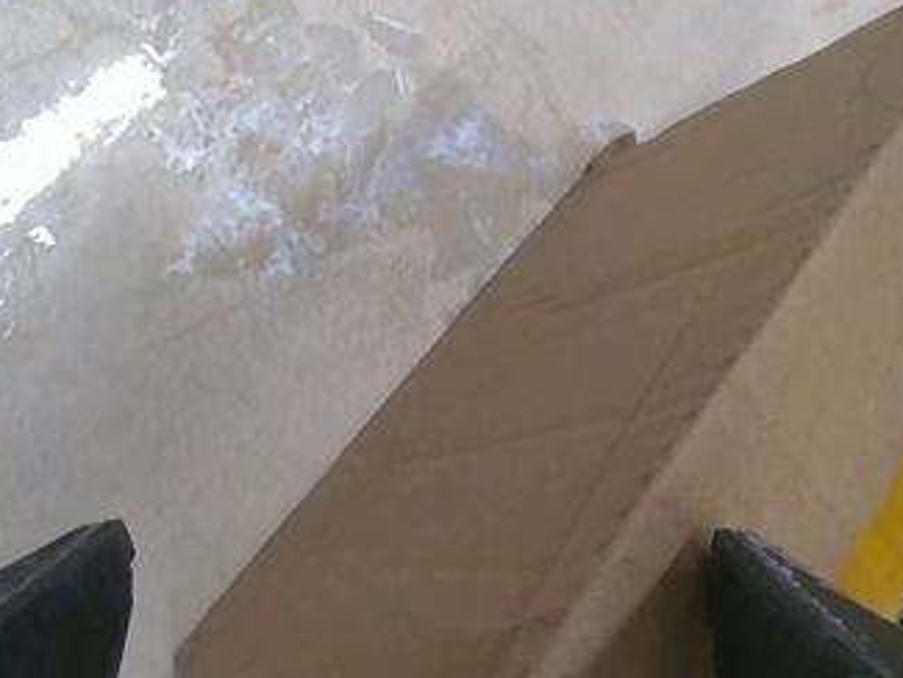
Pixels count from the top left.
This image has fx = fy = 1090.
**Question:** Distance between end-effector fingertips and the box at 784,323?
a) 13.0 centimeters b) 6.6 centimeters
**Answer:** b)

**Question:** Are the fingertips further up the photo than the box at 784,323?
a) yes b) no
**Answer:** b)

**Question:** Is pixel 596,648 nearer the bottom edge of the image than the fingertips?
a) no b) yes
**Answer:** b)

